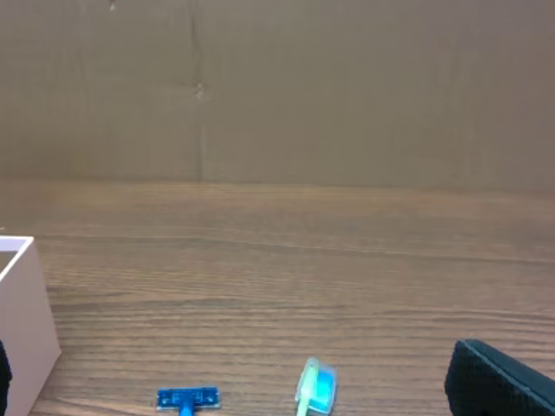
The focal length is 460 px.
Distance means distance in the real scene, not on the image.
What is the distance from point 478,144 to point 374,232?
7.75 inches

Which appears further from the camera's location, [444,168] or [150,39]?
[444,168]

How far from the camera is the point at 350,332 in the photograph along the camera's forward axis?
38.2 centimetres

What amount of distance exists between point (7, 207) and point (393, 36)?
51.4cm

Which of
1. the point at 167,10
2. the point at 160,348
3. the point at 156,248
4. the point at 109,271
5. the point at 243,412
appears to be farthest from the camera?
the point at 167,10

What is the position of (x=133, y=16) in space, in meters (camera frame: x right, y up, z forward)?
(-0.174, 0.231, 0.535)

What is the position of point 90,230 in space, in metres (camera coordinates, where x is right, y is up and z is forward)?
(-0.214, -0.025, 0.508)

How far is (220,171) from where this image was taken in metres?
0.628

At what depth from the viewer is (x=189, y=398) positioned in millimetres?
304

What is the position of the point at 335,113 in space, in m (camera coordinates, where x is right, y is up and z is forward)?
(0.071, 0.119, 0.591)

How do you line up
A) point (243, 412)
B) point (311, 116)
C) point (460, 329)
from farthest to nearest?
1. point (311, 116)
2. point (460, 329)
3. point (243, 412)

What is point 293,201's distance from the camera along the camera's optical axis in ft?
1.938

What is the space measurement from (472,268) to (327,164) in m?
0.226

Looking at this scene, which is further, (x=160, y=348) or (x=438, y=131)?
(x=438, y=131)

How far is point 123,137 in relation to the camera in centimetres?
60.5

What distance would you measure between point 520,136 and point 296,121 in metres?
0.274

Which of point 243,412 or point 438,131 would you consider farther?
point 438,131

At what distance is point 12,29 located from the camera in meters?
0.538

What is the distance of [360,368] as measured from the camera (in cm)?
34.9

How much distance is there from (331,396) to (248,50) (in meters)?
0.403

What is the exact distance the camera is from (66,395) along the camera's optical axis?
0.306m

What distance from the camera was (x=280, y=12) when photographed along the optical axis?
0.535m

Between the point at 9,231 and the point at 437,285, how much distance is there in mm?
456
